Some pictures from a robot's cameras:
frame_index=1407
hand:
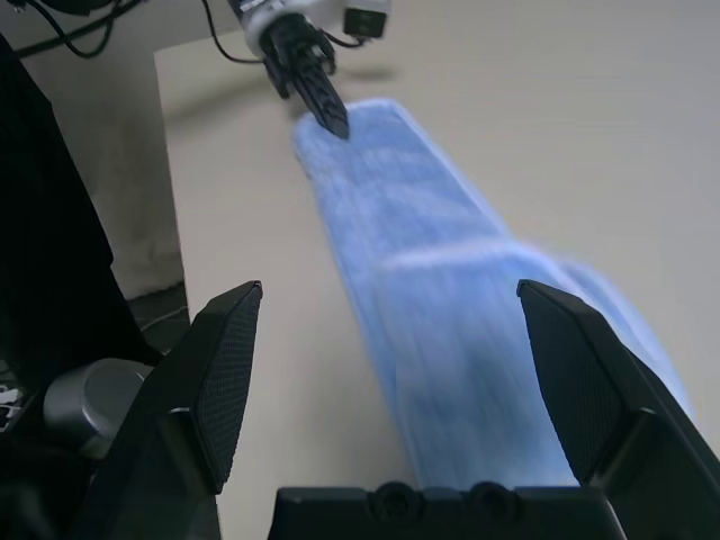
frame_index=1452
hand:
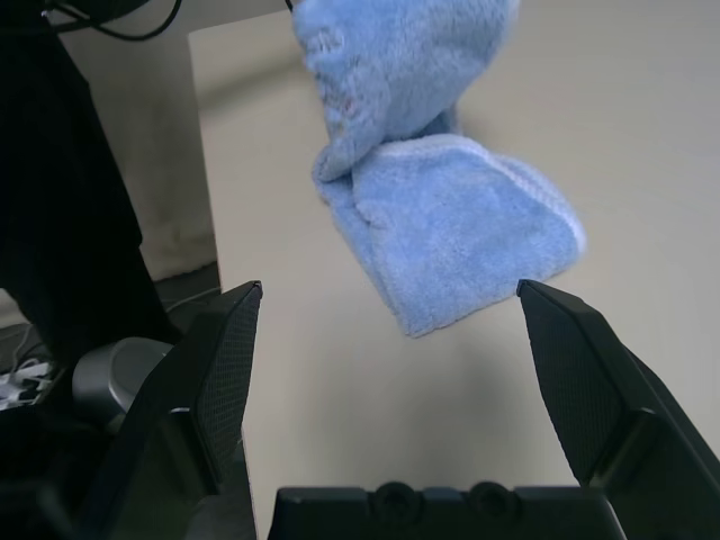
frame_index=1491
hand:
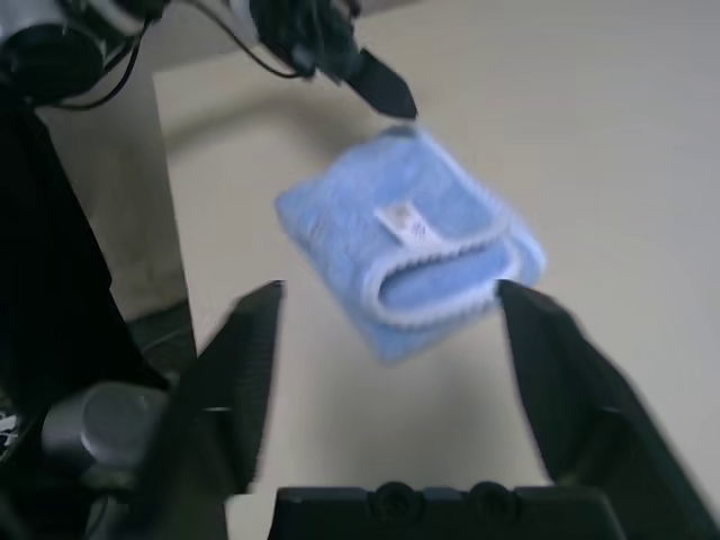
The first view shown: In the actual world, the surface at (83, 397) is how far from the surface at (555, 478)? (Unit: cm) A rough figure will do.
37

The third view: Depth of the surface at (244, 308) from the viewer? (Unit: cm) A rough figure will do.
11

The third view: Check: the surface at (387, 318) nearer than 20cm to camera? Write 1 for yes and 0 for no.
0

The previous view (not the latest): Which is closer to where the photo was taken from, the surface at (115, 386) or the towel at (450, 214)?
towel at (450, 214)

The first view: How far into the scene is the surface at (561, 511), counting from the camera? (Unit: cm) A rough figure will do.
6

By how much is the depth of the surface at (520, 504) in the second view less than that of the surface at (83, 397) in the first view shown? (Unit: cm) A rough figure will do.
31

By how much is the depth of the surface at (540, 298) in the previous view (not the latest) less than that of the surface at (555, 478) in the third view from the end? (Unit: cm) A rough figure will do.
6

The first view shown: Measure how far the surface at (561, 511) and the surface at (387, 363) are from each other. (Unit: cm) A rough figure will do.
17

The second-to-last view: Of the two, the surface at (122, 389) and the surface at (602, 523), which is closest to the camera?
surface at (602, 523)

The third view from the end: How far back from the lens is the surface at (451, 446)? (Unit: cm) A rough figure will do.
19

